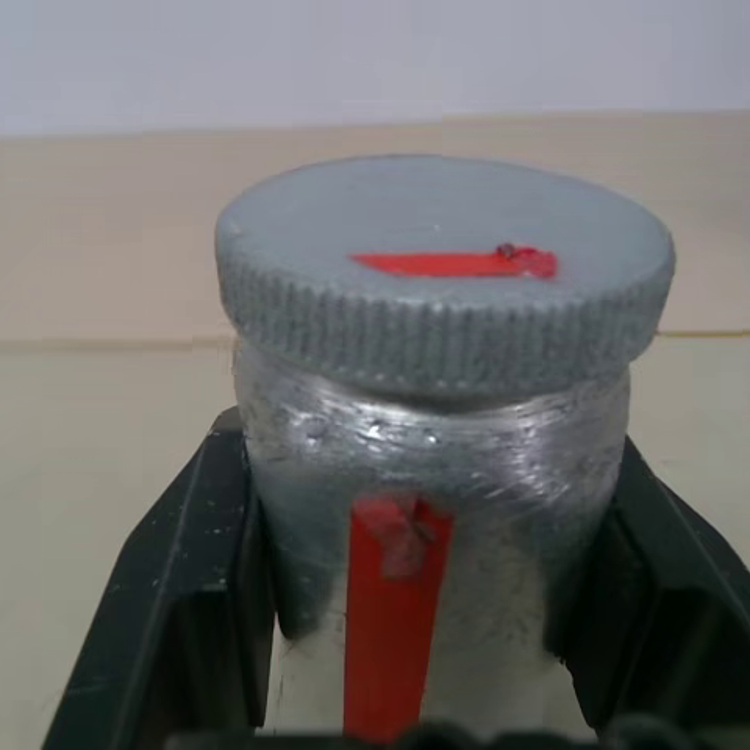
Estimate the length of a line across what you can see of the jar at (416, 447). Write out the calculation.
True size: about 3.9 cm
Endpoints: (247, 447), (621, 447)
Size in pixels = 621 - 247 = 374 px
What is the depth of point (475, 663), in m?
0.067
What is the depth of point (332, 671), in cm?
7.2
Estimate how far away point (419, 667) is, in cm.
6.6
